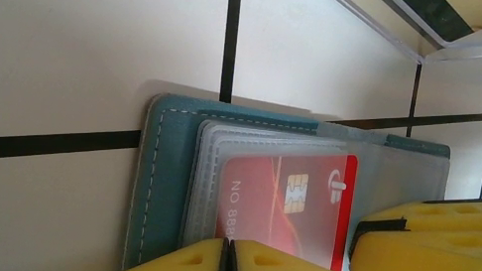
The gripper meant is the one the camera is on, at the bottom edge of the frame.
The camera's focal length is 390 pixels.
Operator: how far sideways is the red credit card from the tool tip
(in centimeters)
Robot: Right: 1.7 cm
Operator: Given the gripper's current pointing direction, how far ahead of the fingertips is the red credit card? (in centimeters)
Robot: ~1.6 cm
